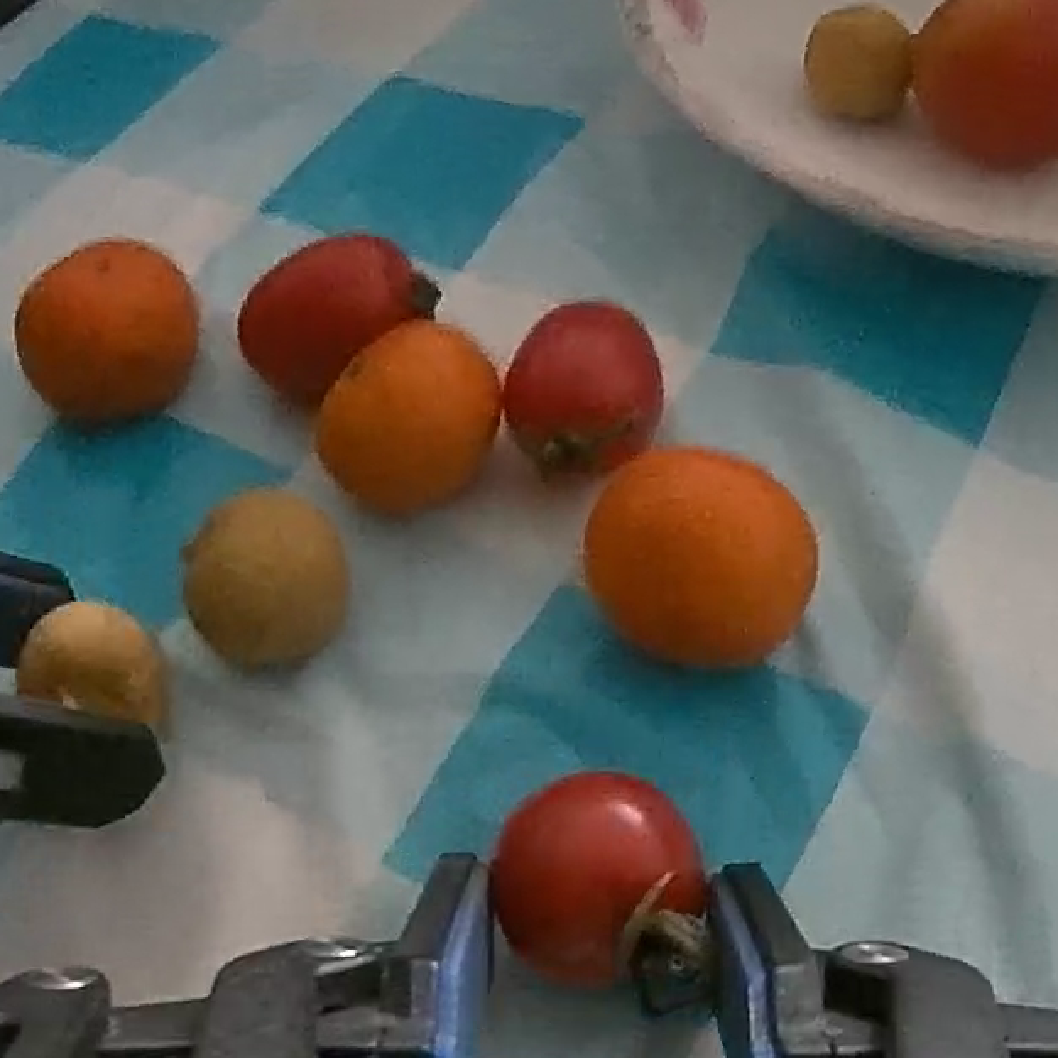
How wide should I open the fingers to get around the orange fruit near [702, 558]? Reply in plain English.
Measured across, the orange fruit near [702, 558] comes to 3 centimetres.
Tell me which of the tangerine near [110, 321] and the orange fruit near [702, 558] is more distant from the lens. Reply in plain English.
In terms of distance to the camera, between the tangerine near [110, 321] and the orange fruit near [702, 558] the larger belongs to the tangerine.
